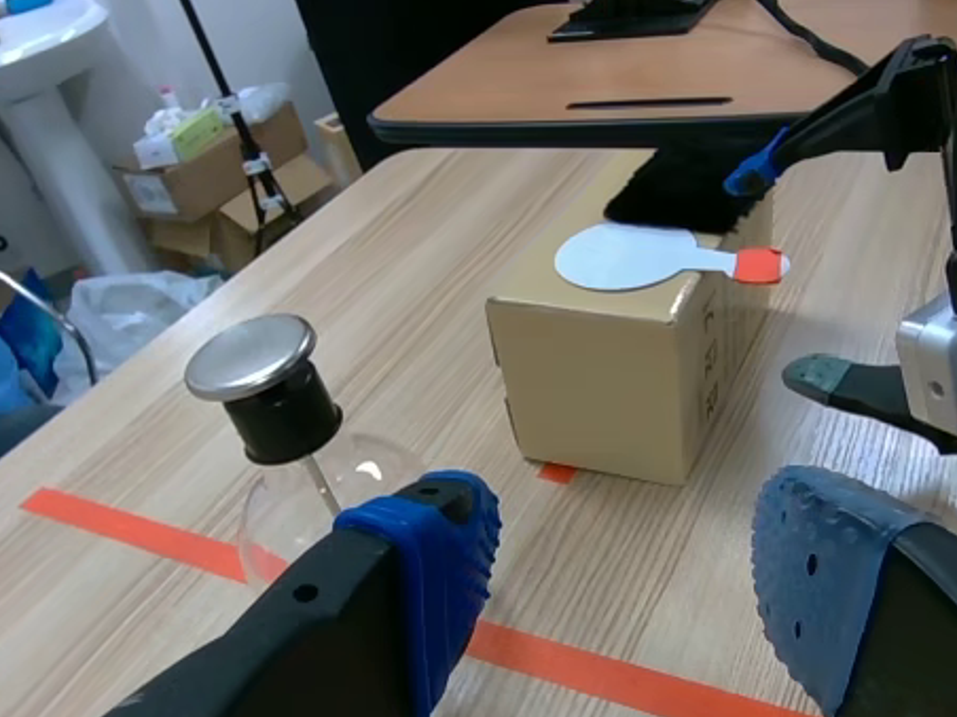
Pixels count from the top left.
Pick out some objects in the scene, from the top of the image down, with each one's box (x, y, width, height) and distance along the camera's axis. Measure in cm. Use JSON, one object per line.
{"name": "white plastic bag", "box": [201, 82, 89, 43], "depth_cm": 206.4}
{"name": "brown cardboard box", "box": [116, 104, 191, 116], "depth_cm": 204.4}
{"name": "brown cardboard box", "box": [487, 152, 286, 332], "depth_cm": 39.6}
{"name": "brown cardboard box", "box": [144, 154, 188, 121], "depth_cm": 216.5}
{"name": "white paddle", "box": [555, 222, 235, 70], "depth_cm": 40.9}
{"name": "white plastic bag", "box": [51, 273, 171, 131], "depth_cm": 201.6}
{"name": "silver black bottle stopper", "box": [184, 313, 159, 195], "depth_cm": 29.5}
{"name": "clear glass cup", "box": [237, 431, 189, 159], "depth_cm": 33.4}

